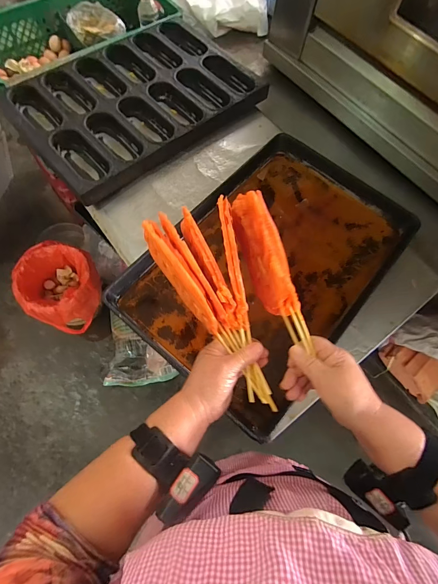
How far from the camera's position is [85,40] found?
3.645 ft

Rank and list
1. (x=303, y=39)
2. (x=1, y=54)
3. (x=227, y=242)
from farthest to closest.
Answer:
(x=1, y=54)
(x=303, y=39)
(x=227, y=242)

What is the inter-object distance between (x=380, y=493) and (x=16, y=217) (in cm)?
170.2

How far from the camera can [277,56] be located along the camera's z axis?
0.945 meters

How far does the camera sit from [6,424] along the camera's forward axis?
1.197m

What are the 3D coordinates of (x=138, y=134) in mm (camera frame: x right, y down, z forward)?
(-197, -385, 766)

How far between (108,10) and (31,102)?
2.069ft

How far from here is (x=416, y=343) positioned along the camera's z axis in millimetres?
1064

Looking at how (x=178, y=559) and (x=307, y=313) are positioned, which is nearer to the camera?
(x=178, y=559)

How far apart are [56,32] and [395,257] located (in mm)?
1373

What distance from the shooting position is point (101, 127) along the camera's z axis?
2.637ft

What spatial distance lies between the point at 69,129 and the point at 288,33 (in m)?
0.661

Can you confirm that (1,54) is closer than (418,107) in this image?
No

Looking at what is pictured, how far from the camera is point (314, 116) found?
97.4 centimetres

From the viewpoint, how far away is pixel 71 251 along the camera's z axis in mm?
1230

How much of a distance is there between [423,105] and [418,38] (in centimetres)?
13.3

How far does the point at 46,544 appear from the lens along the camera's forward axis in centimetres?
26.4

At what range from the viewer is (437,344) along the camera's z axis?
3.331ft

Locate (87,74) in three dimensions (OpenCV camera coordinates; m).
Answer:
(-0.364, -0.602, 0.869)

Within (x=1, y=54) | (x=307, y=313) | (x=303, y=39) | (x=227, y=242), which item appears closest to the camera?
(x=227, y=242)

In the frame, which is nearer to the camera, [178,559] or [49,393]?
[178,559]

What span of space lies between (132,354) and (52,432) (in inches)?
16.73

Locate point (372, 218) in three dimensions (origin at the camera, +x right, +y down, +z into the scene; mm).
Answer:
(368, -177, 753)
